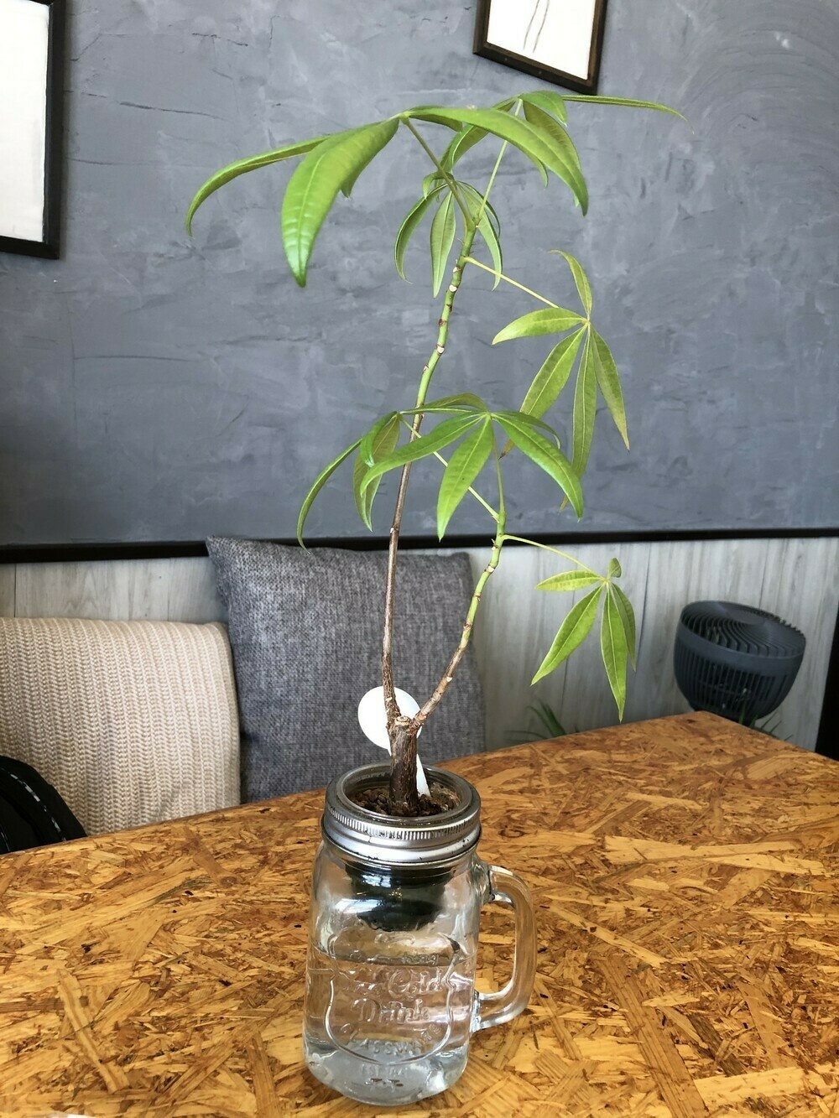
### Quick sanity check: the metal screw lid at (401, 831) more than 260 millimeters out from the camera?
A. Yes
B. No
A

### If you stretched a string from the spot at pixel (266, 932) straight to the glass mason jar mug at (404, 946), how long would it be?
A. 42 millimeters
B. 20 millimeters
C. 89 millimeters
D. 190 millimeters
D

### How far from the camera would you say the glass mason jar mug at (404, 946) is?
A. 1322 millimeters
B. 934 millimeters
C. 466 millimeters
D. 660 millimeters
D

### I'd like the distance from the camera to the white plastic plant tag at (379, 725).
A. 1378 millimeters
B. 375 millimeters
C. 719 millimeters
C

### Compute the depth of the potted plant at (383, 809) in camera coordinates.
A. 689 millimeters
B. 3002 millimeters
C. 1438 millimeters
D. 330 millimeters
A

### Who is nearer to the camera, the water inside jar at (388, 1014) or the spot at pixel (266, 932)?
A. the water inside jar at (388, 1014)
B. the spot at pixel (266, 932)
A

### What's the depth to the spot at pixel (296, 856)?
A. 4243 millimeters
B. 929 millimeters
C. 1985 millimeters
B

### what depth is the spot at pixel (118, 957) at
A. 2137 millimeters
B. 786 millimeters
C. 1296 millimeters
B

